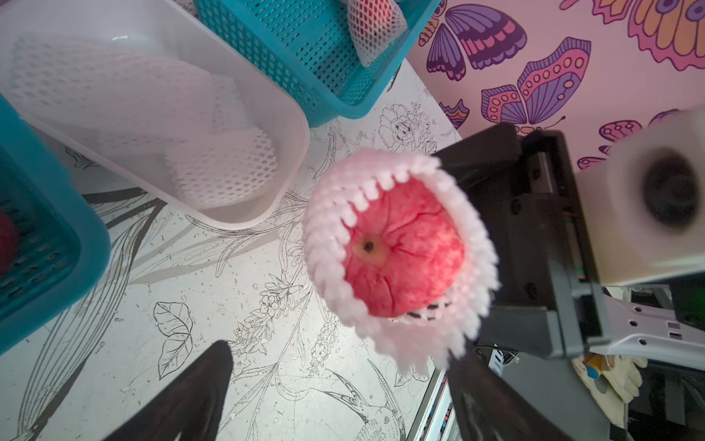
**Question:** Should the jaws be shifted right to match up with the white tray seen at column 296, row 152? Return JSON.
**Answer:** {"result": false}

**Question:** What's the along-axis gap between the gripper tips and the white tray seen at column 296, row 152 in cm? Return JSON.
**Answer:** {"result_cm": 21.7}

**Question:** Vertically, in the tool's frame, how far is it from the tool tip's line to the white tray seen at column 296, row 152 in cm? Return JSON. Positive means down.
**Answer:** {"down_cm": -2.2}

